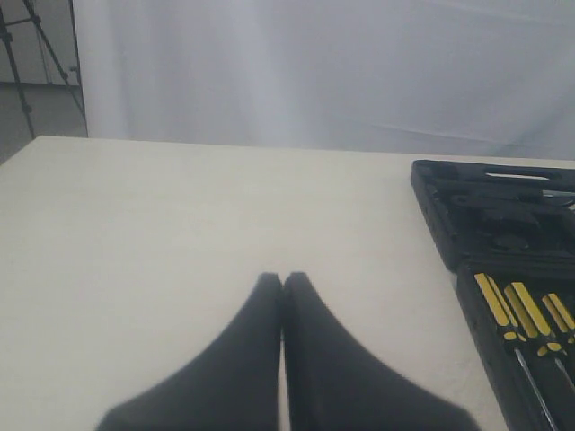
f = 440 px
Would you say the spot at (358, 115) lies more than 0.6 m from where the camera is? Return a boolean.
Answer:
true
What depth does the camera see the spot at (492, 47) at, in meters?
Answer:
approx. 0.982 m
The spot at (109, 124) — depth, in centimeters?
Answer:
approx. 96.1 cm
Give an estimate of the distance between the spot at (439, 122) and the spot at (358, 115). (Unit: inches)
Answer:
approx. 7.8 in
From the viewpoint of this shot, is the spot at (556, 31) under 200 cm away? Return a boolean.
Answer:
true
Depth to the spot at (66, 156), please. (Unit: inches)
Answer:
approx. 24.2 in
